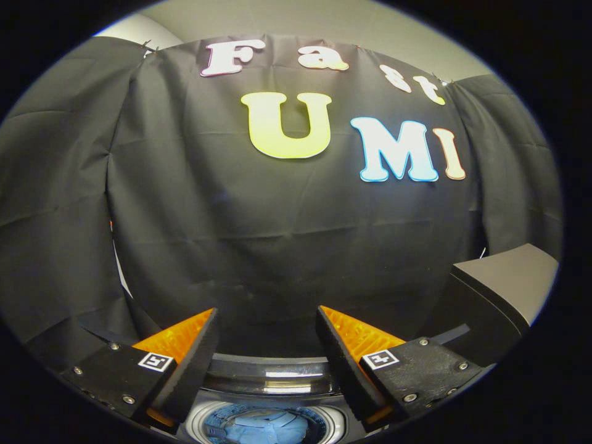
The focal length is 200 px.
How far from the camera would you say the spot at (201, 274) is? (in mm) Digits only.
591
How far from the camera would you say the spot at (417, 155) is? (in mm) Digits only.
658
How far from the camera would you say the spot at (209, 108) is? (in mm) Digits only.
526
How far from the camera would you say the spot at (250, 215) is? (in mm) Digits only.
615
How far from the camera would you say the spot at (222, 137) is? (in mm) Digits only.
562
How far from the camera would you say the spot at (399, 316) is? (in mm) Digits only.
761
